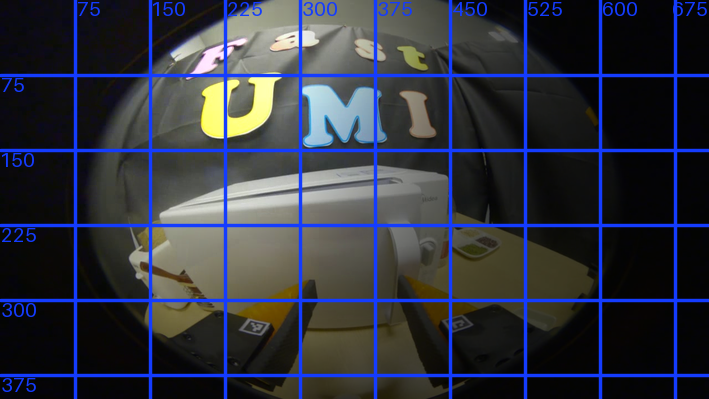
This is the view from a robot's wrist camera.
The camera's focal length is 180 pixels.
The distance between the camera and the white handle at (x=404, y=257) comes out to 5.5 inches.
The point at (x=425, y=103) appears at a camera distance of 29.8 inches.
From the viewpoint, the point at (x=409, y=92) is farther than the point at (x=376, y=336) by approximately 20.2 inches.
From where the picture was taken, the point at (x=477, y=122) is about 30.5 inches away.
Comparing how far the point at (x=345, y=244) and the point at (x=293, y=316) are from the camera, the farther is the point at (x=345, y=244).
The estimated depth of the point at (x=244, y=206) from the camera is 5.6 inches.
